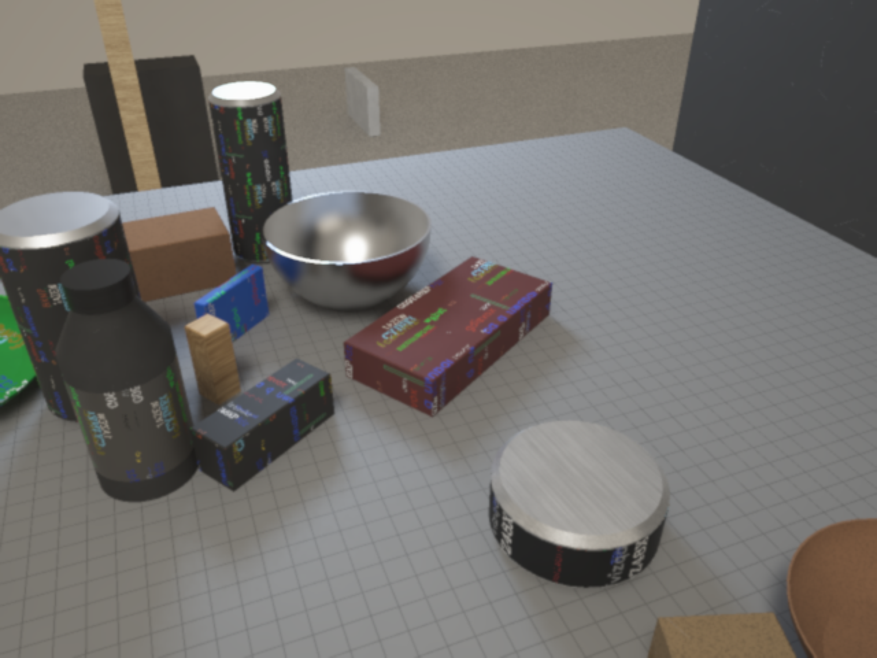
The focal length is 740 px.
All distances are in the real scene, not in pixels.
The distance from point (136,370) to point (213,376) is 3.7 in.
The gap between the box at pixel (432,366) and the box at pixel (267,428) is 1.3 in.
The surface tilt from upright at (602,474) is 90°.
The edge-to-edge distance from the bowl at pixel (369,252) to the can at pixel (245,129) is 0.7 in.
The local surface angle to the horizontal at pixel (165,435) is 90°.
